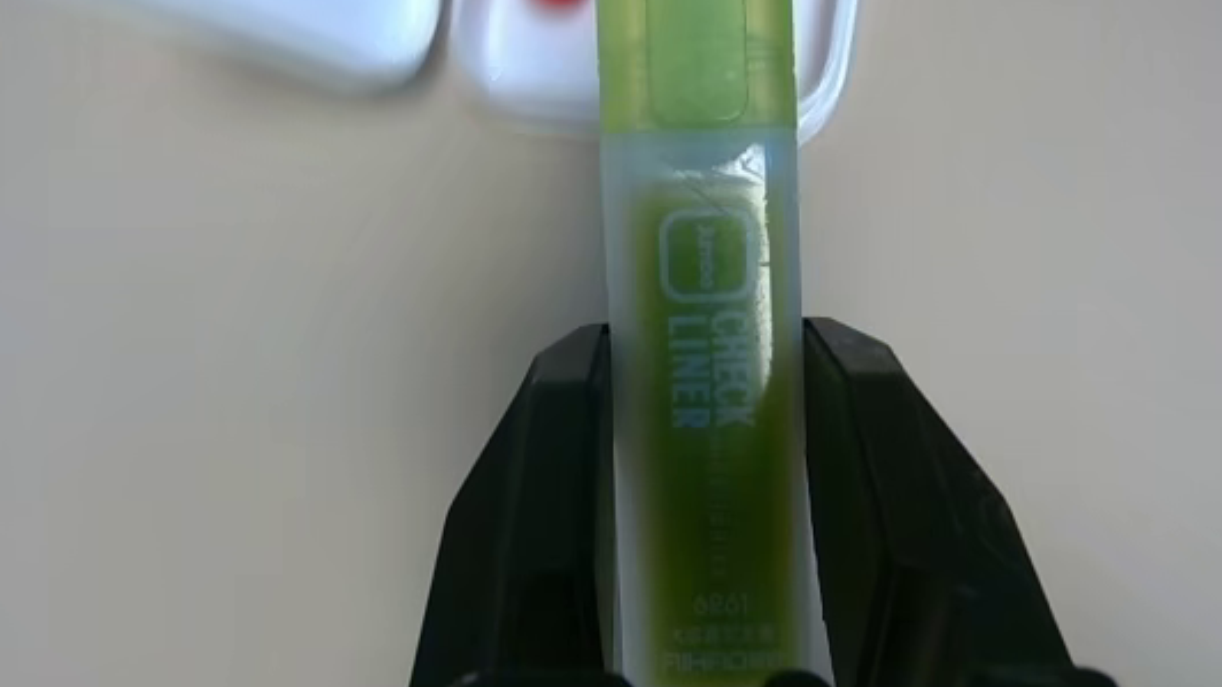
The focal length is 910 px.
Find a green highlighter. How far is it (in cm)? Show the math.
Location: (694, 24)
Endpoints: (610, 291), (799, 284)
Span in the image = √((799 - 610)² + (291 - 284)²) = 189 px
Real span ≈ 2.4 cm
Depth = focal length · real span / span in the image = 910 · 2.4 / 189 = 11.6 cm
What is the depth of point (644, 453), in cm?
11.3
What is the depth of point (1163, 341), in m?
0.18
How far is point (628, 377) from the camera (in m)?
0.11
